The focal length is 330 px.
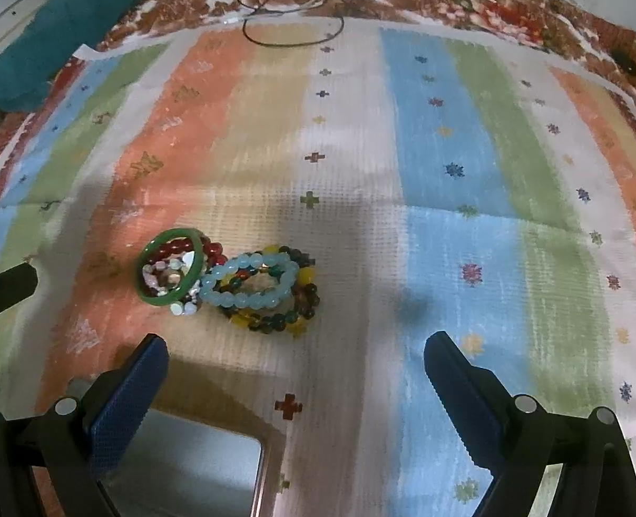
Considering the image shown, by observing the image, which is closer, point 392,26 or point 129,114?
point 129,114

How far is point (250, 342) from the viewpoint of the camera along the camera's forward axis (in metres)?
0.23

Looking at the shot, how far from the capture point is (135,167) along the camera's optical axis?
0.32 metres

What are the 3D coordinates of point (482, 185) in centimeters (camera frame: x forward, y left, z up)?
(28.8, -16.5, 7.1)

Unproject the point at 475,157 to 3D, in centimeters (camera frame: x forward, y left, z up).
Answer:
(30.7, -16.9, 10.6)

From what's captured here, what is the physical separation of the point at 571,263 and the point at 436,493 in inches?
9.53

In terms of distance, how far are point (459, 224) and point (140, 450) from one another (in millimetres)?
319

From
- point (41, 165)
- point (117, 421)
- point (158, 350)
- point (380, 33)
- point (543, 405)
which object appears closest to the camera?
point (117, 421)

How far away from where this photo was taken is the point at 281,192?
290mm

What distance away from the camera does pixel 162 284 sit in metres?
0.25

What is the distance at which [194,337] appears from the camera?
23.6cm

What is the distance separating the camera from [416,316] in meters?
0.24

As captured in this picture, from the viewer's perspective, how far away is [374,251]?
0.850 feet

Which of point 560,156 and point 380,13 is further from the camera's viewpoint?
point 380,13

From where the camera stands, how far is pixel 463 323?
232 millimetres

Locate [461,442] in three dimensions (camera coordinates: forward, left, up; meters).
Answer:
(0.188, -0.104, -0.131)

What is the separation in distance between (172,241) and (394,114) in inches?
10.77

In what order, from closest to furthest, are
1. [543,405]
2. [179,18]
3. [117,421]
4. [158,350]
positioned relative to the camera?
[117,421]
[158,350]
[543,405]
[179,18]

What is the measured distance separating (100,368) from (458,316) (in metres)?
0.29

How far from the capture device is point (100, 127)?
36.2 cm

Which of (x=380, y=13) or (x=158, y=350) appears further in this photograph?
(x=380, y=13)

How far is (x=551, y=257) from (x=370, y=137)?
223 mm

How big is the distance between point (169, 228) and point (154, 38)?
51.3 cm
